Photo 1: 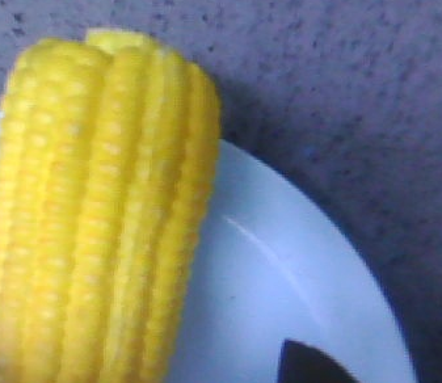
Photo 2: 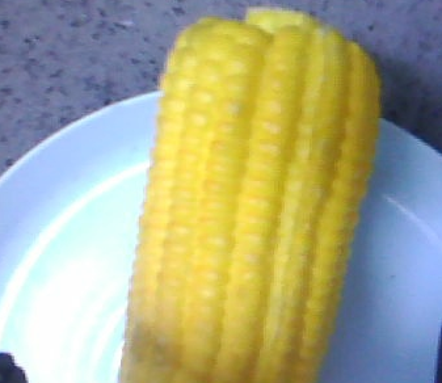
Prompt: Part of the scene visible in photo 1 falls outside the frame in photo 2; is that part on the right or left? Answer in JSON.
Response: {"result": "right"}

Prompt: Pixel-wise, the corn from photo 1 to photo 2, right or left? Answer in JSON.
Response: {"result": "right"}

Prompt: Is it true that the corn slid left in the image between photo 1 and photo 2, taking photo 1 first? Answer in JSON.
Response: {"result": "no"}

